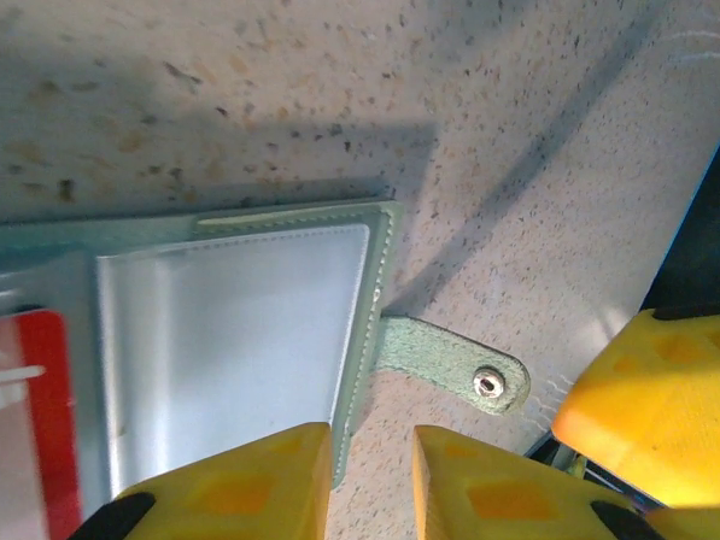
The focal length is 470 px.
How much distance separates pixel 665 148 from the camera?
0.320m

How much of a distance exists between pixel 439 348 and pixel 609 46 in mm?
146

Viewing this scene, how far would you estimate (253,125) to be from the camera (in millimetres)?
92

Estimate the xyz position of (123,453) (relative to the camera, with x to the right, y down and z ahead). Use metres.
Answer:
(-0.046, 0.036, 0.091)

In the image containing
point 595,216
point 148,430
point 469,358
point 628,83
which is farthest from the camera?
point 595,216

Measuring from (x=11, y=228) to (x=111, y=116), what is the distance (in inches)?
0.88

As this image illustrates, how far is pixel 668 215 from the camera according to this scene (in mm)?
426

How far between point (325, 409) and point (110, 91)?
99mm

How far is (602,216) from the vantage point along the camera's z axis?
0.918 ft

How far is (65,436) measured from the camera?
0.078 meters

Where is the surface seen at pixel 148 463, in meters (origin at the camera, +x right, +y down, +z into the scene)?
(-0.044, 0.041, 0.098)

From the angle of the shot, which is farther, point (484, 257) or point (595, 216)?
point (595, 216)

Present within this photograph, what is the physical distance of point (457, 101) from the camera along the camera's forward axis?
5.31 inches

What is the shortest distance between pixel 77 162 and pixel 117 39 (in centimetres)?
2.0

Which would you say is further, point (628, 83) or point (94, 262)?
point (628, 83)

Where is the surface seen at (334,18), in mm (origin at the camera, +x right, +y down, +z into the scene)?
(-5, -51, 95)

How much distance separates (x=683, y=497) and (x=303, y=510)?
0.318 ft

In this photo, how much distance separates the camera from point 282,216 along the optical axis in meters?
0.101

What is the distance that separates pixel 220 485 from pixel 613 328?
1.561ft

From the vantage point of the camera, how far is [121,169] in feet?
0.256

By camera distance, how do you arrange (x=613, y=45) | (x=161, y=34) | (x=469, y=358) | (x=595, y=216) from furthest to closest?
(x=595, y=216) → (x=613, y=45) → (x=469, y=358) → (x=161, y=34)

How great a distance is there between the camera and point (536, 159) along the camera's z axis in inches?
7.30
